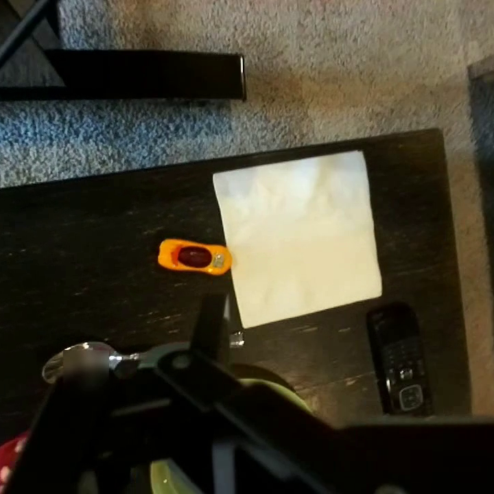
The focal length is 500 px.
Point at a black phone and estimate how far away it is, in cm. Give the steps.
Position in the image: (401, 360)
Opposite edges: (374, 365), (423, 356)
Size in pixels = √((423 - 374)² + (365 - 356)²) = 50 px
Actual size ≈ 5.7 cm
Distance = focal length · actual size / size in pixels = 500 · 5.7 / 50 = 57.0 cm
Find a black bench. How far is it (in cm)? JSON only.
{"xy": [34, 261], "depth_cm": 48.2}
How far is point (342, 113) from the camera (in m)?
1.049
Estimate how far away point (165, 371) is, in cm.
11.3
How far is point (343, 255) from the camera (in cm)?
55.2
